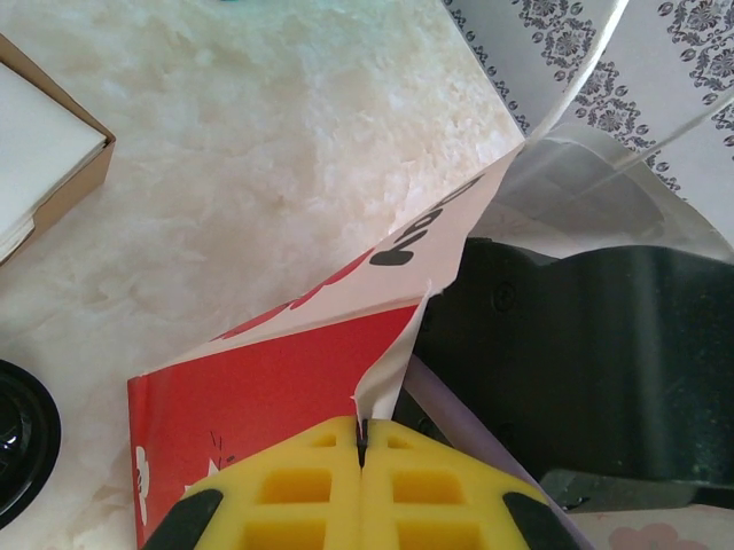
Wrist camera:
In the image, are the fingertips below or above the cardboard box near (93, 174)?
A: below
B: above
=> A
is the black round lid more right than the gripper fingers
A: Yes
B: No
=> B
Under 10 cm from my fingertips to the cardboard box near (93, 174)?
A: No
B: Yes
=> A
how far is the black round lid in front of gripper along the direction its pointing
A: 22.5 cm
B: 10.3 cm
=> B
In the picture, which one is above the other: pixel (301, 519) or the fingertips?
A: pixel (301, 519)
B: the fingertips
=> B
